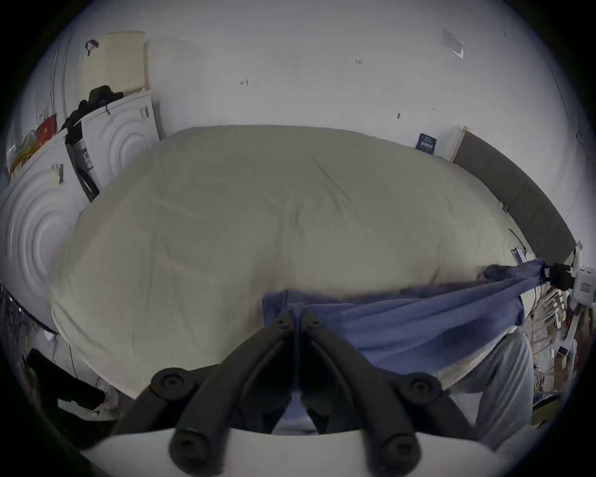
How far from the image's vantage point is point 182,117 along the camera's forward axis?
81.3 cm

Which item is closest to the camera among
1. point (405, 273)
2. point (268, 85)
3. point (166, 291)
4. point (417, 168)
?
point (166, 291)

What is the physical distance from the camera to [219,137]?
0.659 meters

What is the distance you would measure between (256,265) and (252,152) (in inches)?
17.26

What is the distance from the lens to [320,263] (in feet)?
0.848

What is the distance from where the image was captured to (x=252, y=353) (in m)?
0.064

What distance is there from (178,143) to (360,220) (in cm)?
85.6

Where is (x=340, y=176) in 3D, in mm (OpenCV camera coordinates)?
(113, -168, 443)

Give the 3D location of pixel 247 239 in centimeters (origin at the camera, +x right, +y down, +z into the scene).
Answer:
(-8.3, 0.0, 27.9)

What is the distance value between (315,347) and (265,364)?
0.081 feet

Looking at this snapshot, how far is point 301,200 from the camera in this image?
0.354 m

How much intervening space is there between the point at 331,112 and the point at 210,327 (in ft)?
3.827

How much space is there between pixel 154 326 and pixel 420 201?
0.644 meters

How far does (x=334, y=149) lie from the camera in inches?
23.73

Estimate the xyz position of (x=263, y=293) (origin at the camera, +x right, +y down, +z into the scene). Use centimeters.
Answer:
(-4.6, 7.1, 22.1)

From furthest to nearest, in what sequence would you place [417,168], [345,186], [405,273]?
[417,168], [345,186], [405,273]

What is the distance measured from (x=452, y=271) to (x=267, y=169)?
1.641 ft

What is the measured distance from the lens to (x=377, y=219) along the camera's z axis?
339 millimetres

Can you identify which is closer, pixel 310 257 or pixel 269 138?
pixel 310 257

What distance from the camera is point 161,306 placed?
187mm

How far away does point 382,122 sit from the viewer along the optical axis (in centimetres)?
89.7

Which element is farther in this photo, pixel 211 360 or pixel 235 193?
pixel 235 193

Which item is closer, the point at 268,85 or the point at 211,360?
the point at 211,360
